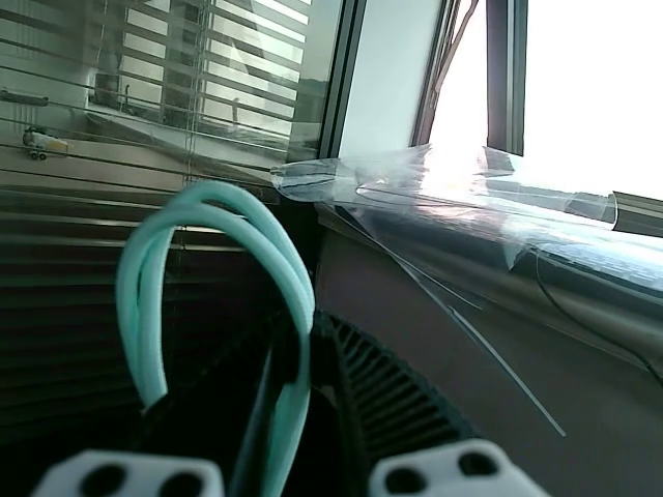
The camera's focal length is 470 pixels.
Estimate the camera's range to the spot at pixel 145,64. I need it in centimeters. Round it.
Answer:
50
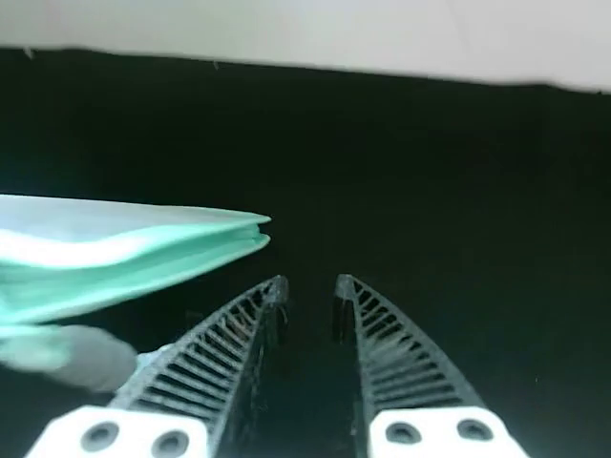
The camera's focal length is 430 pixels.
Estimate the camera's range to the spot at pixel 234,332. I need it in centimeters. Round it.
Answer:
11
